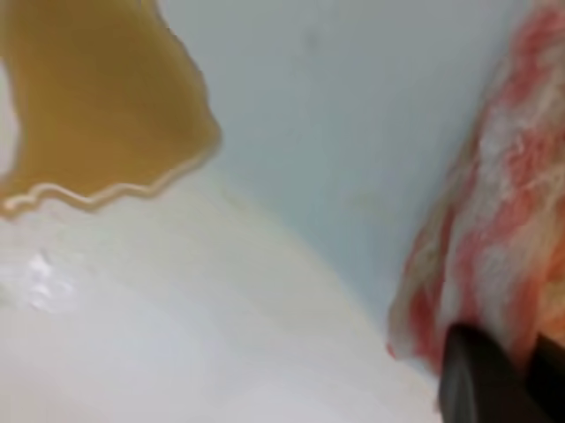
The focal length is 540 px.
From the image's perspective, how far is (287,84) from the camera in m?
0.144

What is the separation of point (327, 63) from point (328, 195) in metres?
0.036

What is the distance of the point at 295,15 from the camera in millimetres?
138

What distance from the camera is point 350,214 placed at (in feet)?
0.499

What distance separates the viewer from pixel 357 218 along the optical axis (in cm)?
15.2

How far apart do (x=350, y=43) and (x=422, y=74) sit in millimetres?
20

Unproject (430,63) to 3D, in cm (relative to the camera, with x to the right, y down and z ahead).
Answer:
(3.9, -4.1, 13.5)

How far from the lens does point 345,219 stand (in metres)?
0.153

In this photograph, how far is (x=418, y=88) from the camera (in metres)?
0.138

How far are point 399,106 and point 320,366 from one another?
81 millimetres

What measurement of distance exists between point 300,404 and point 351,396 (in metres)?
0.017

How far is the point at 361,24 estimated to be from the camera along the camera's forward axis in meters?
0.135

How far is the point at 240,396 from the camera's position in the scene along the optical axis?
17.9cm

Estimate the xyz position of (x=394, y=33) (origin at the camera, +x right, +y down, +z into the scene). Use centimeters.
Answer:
(3.0, -4.8, 13.4)
